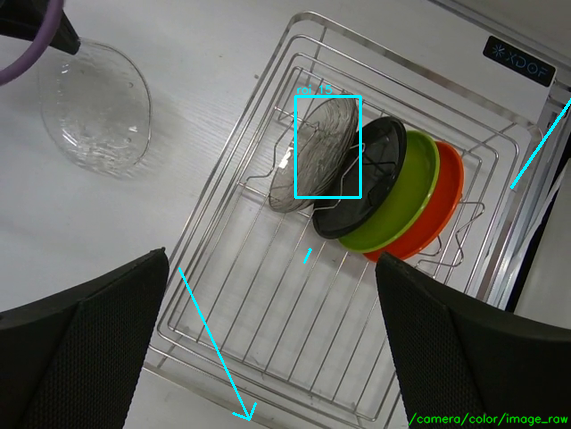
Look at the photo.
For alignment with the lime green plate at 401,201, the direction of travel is right.
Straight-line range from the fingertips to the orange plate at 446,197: twenty-four centimetres.
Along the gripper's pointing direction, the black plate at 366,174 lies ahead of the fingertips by nineteen centimetres.
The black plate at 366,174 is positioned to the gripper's right.
